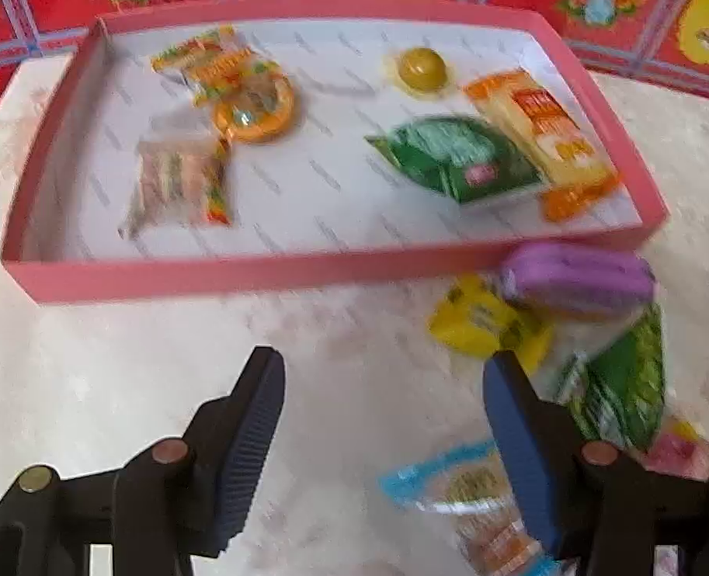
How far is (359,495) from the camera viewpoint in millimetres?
150

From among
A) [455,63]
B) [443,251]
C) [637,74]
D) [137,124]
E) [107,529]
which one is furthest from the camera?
[637,74]

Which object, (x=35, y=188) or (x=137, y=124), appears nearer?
(x=35, y=188)

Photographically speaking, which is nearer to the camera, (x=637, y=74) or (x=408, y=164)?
(x=408, y=164)

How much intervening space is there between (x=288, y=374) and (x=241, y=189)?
0.085 m

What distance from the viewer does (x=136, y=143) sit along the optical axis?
0.687ft

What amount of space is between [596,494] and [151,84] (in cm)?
26.8

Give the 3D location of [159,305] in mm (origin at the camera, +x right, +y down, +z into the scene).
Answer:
(-76, 8, 174)

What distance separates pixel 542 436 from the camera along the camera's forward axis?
8.4cm

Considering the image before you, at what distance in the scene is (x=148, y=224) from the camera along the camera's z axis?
0.190 m

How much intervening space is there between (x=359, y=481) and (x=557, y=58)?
25.4 cm

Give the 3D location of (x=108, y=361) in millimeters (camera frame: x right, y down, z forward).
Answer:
(-93, 30, 161)

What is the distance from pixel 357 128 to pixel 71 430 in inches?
7.37

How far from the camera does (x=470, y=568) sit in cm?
13.9

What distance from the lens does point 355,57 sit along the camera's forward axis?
253 millimetres

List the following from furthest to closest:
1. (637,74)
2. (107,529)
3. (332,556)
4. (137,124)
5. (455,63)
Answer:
1. (637,74)
2. (455,63)
3. (137,124)
4. (332,556)
5. (107,529)

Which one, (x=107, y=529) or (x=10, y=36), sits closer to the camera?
(x=107, y=529)

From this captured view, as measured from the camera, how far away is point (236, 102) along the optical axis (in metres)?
0.204

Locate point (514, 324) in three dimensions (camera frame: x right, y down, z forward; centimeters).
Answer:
(5.7, 1.4, 16.4)

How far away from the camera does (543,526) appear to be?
71 mm

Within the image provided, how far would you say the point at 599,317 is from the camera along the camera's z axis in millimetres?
167

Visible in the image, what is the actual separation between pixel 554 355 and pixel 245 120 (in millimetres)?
168
